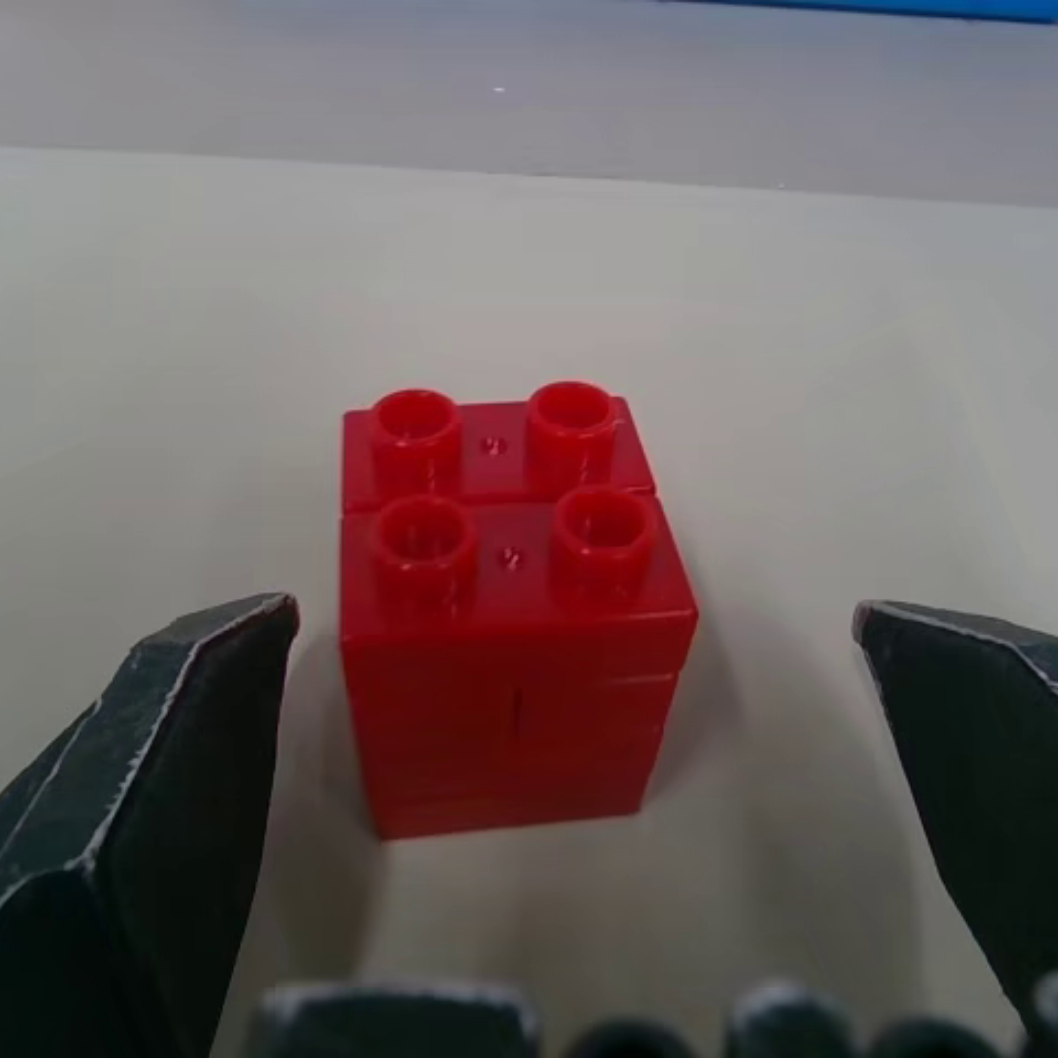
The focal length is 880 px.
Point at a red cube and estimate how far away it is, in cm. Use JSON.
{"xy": [514, 640], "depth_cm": 8.1}
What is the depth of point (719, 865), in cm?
9.8
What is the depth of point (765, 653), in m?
0.11
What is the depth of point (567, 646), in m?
0.08
